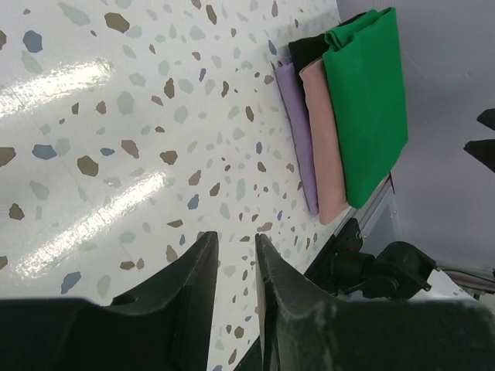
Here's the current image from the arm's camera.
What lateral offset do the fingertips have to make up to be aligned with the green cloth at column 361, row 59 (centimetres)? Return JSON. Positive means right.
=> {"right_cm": 15}
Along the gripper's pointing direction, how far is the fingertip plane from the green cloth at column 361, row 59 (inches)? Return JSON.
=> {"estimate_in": 12}
